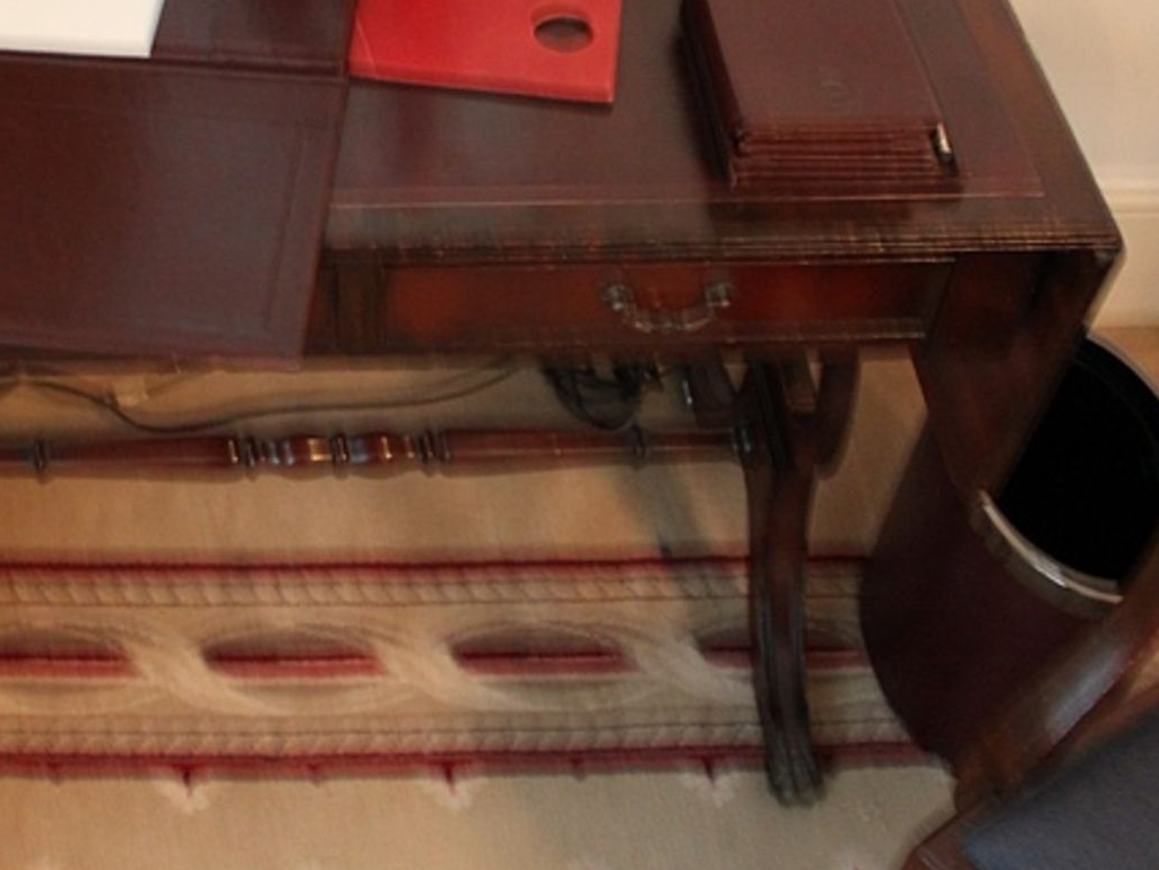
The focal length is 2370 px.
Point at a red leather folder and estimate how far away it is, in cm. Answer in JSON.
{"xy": [489, 23], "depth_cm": 147.4}
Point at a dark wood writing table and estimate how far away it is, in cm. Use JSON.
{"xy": [413, 155], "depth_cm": 140.0}
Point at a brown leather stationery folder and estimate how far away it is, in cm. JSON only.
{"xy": [71, 207], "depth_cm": 137.2}
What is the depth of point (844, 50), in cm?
140.8
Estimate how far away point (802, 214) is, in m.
1.380
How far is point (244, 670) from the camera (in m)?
1.934
